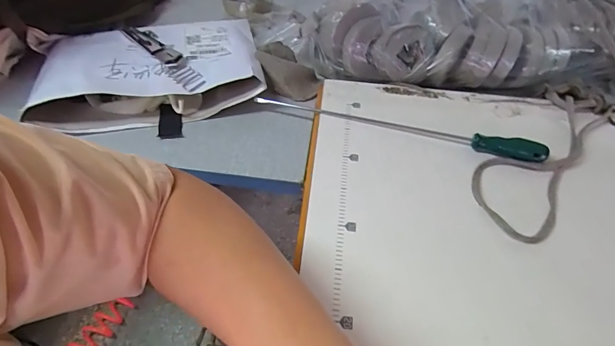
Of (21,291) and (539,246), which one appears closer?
(21,291)

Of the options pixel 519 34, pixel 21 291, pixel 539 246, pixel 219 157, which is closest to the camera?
pixel 21 291

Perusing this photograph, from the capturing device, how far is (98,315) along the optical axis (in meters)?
1.043

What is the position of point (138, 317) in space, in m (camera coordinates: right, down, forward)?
(-0.493, 0.422, 1.088)

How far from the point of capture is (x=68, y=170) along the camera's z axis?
210 millimetres

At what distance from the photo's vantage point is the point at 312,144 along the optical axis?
0.487 m

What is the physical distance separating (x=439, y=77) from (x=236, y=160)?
1.073 feet

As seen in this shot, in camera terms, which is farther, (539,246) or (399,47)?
(399,47)

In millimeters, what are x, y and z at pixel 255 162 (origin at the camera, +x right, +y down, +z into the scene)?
(-68, -14, 483)

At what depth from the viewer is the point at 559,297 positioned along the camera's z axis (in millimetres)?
362

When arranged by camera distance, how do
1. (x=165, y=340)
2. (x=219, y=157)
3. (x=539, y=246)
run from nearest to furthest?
1. (x=539, y=246)
2. (x=219, y=157)
3. (x=165, y=340)

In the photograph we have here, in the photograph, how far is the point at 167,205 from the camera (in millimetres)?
260

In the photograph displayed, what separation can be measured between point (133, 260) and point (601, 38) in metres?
0.732

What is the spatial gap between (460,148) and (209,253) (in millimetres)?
351

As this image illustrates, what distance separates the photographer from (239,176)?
46.9cm

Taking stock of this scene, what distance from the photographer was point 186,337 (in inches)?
41.44

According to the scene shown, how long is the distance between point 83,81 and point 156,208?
14.85 inches

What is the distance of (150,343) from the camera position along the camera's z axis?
3.415ft

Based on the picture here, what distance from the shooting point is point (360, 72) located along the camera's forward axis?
55.7 centimetres

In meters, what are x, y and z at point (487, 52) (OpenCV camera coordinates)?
(0.260, -0.174, 0.538)

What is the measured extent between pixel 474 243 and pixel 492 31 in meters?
0.320

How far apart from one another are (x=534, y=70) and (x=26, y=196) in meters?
0.618
